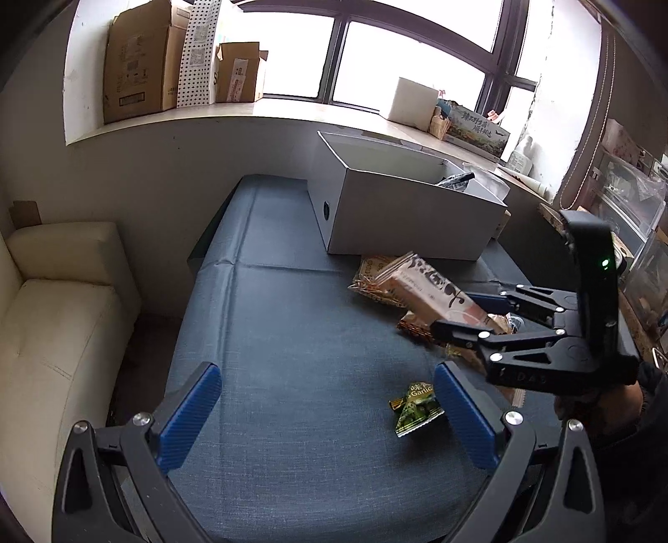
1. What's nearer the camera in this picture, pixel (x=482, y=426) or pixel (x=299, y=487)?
pixel (x=482, y=426)
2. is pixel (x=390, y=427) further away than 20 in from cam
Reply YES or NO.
NO
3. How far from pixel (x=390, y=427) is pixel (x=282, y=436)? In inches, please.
about 3.6 in
